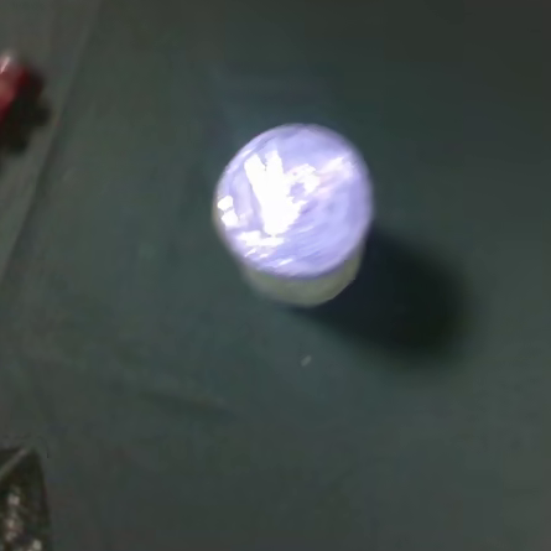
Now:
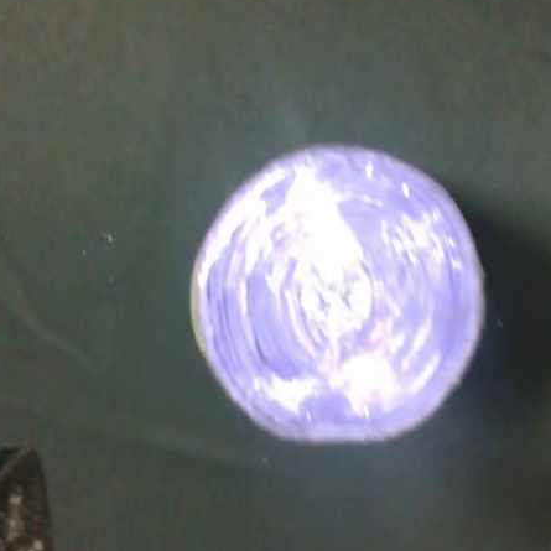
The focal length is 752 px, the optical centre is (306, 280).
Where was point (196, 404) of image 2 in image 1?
[196, 365]
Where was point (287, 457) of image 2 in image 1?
[258, 406]
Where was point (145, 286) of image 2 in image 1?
[169, 282]
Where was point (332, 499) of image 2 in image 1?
[288, 439]
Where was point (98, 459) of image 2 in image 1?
[121, 405]
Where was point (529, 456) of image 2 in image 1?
[426, 408]
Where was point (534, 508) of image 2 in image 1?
[431, 448]
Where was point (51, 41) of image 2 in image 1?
[127, 128]
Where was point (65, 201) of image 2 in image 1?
[122, 224]
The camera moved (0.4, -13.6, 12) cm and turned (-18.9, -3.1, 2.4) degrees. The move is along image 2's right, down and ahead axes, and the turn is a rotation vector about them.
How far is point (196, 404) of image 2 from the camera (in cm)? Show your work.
In image 1: (196, 365)
Lens distortion: small
With the camera's turn undone = (196, 365) rotated by (18.9, 3.1, -2.4) degrees = (235, 118)
Disparity in y = 118 - 404 = -286 px
Pixels from centre = 118 - 280 = -162 px
Depth = (focal length · move down - pixels from centre · move ahead) / disparity = (752 · (-13.6) - (-162) · 12) / (-286) = (-10227.2 - (-1944)) / (-286) = -8283.2 / (-286) = 29.0 cm
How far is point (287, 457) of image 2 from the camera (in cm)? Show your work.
In image 1: (258, 406)
Lens distortion: small
With the camera's turn undone = (258, 406) rotated by (18.9, 3.1, -2.4) degrees = (299, 157)
Disparity in y = 157 - 457 = -300 px
Pixels from centre = 157 - 280 = -123 px
Depth = (focal length · move down - pixels from centre · move ahead) / disparity = (752 · (-13.6) - (-123) · 12) / (-300) = (-10227.2 - (-1476)) / (-300) = -8751.2 / (-300) = 29.2 cm
